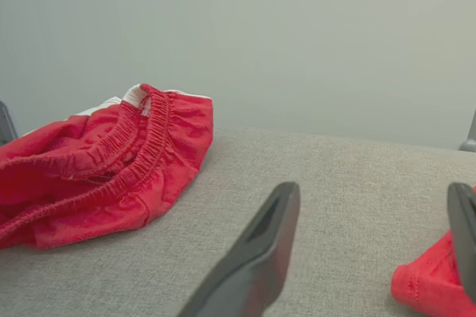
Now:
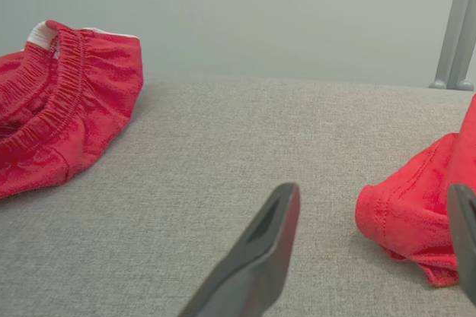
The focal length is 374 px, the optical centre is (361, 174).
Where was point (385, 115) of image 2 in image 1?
[426, 178]
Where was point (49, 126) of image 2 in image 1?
[136, 176]
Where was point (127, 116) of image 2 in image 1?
[197, 168]
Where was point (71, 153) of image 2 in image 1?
[152, 201]
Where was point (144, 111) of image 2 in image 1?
[210, 163]
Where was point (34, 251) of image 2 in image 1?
[116, 289]
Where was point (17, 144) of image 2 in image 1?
[109, 191]
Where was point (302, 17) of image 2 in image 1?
[346, 77]
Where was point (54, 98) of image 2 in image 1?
[143, 152]
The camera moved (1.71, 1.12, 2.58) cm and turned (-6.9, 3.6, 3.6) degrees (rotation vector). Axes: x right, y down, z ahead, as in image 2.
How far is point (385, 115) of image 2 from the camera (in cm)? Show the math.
In image 1: (426, 178)
Lens distortion: small
With the camera's turn undone = (426, 178) rotated by (6.9, -3.6, -3.6) degrees = (401, 130)
Shift in x = 401 - 385 = 16 px
Pixels from centre = 401 - 361 = 40 px
Depth = (focal length * move right - pixels from centre * move ahead) / shift = (374 * 1.71 - 40 * 2.58) / 16 = (639.54 - 103.2) / 16 = 536.34 / 16 = 33.5 cm
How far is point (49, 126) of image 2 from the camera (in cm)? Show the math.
In image 1: (136, 176)
Lens distortion: too large to triangulate
Estimated depth ≈ 22.8 cm
